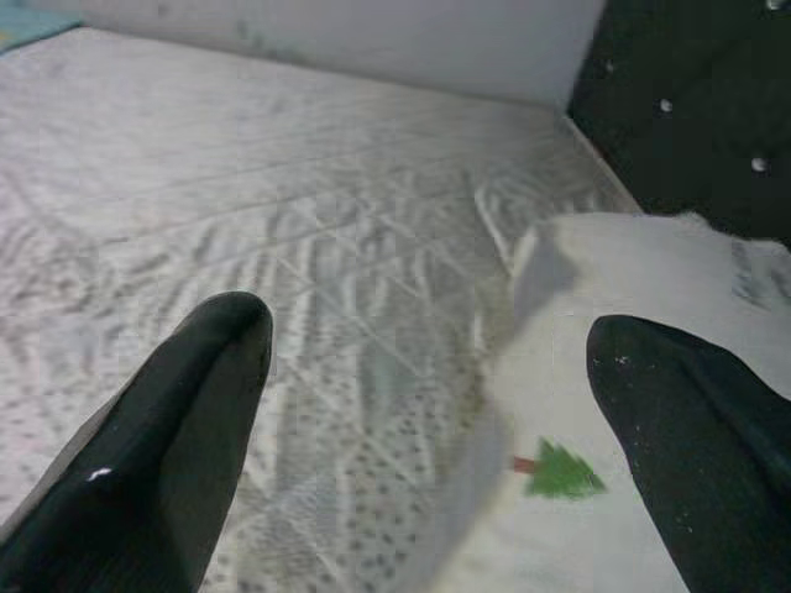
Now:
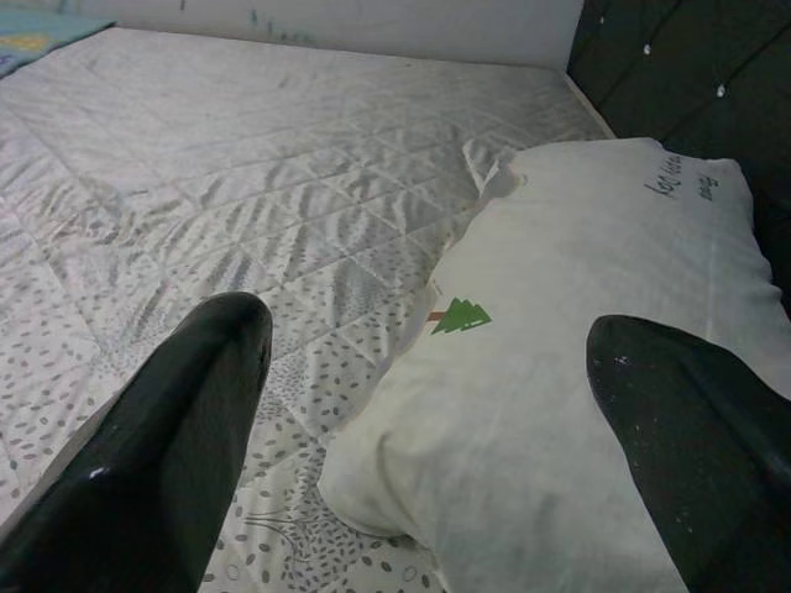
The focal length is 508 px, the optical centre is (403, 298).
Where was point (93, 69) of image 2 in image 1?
[58, 77]
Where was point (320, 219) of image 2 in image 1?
[333, 283]
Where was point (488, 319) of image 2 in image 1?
[603, 487]
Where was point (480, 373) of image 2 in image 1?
[607, 572]
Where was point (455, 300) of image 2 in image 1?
[544, 443]
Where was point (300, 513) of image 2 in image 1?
out of view
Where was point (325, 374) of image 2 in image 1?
[362, 505]
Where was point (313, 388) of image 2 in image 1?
[349, 527]
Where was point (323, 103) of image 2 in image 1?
[322, 134]
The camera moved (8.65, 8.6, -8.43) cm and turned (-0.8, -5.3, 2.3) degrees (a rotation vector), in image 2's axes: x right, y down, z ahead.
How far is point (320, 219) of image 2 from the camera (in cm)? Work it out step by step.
Match in image 1: (333, 283)
Lens distortion: small
With the camera's turn undone = (333, 283) rotated by (0.8, 5.3, -2.3) degrees = (380, 278)
Shift in x = 380 - 320 = 60 px
Pixels from centre = 380 - 403 = -23 px
Depth = (focal length * move right - pixels from centre * move ahead) / shift = (508 * 8.65 - (-23) * (-8.43)) / 60 = (4394.2 - 193.89) / 60 = 4200.31 / 60 = 70.0 cm
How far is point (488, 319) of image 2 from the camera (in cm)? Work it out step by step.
Match in image 1: (603, 487)
Lens distortion: small
With the camera's turn undone = (603, 487) rotated by (0.8, 5.3, -2.3) degrees = (666, 477)
Shift in x = 666 - 488 = 178 px
Pixels from centre = 666 - 403 = 263 px
Depth = (focal length * move right - pixels from centre * move ahead) / shift = (508 * 8.65 - 263 * (-8.43)) / 178 = (4394.2 - (-2217.09)) / 178 = 6611.29 / 178 = 37.1 cm
